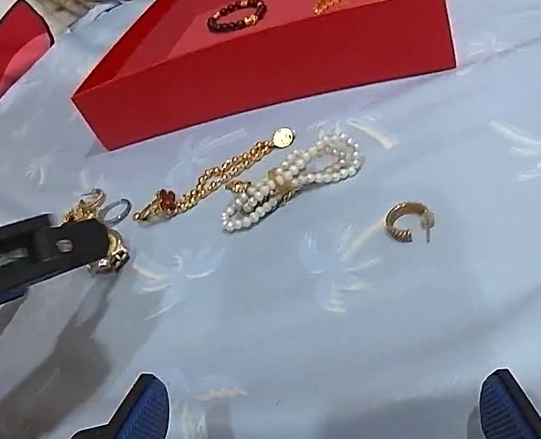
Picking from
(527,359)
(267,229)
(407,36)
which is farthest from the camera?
(407,36)

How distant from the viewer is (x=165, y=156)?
29.2 cm

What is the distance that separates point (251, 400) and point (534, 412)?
9.5 cm

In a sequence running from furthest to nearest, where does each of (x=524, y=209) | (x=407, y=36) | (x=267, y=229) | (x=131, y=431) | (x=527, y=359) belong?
1. (x=407, y=36)
2. (x=267, y=229)
3. (x=524, y=209)
4. (x=527, y=359)
5. (x=131, y=431)

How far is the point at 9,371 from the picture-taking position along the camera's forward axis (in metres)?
0.211

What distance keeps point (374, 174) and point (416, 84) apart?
7.5cm

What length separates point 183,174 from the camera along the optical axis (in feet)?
0.887

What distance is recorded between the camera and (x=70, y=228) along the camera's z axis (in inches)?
7.30

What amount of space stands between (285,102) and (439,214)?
137mm

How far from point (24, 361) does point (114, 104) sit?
0.558 feet

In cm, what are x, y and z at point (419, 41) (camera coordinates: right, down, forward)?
(7.7, -9.7, 24.1)

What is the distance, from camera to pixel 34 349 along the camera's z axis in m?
0.215

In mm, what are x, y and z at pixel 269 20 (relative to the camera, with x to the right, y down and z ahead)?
(-4, -174, 400)

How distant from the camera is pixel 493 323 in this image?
139mm

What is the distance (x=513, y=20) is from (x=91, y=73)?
0.290m

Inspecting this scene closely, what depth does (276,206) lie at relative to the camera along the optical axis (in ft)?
0.721

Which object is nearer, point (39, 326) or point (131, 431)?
point (131, 431)

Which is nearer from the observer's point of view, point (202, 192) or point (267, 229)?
point (267, 229)

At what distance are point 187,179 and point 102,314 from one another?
89mm

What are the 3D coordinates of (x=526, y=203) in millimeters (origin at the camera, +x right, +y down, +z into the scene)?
(97, -7, 167)

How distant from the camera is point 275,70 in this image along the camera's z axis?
0.268m

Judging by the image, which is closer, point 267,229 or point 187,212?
point 267,229

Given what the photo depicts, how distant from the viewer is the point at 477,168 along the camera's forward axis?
7.47 inches
